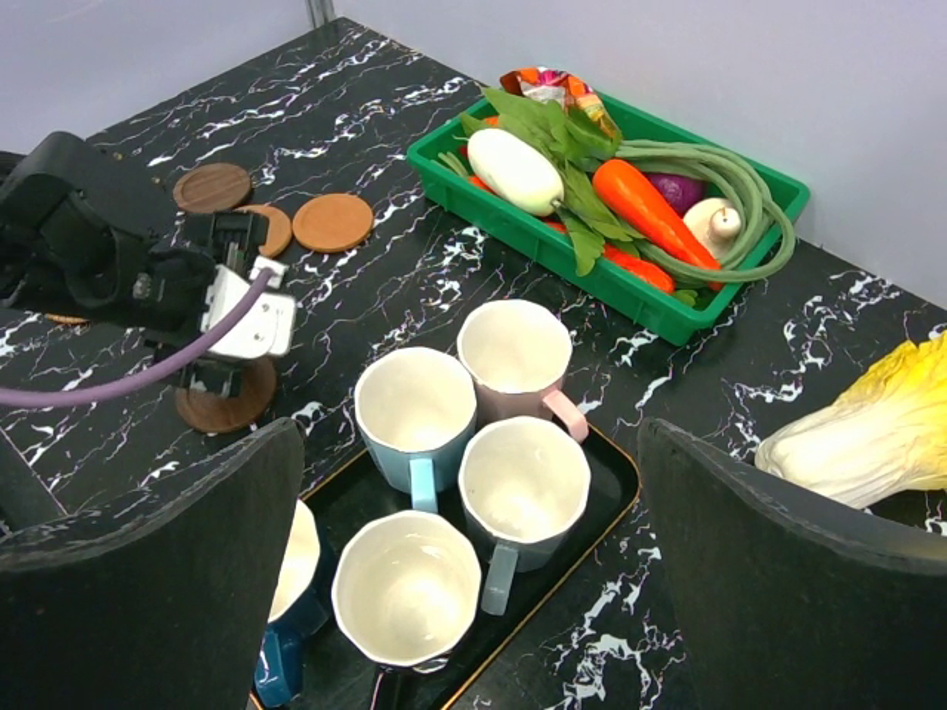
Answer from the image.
Is the yellow cabbage within 0.16 metres of the gripper's fingertips, taking the shortest straight path?
A. No B. Yes

A. No

Please say which is closer to the gripper's fingertips: the light blue cup near (x=416, y=398) or the black tray near (x=352, y=496).
A. the black tray B. the light blue cup

B. the light blue cup

Which 3D move takes the light blue cup near (x=416, y=398) to the pink cup near (x=514, y=346), stated as camera left/right, up/down and forward/back distances?
A. right by 0.072 metres, down by 0.038 metres, forward by 0.023 metres B. right by 0.072 metres, up by 0.038 metres, forward by 0.023 metres C. left by 0.072 metres, down by 0.038 metres, forward by 0.023 metres D. left by 0.072 metres, up by 0.038 metres, forward by 0.023 metres

B. right by 0.072 metres, up by 0.038 metres, forward by 0.023 metres

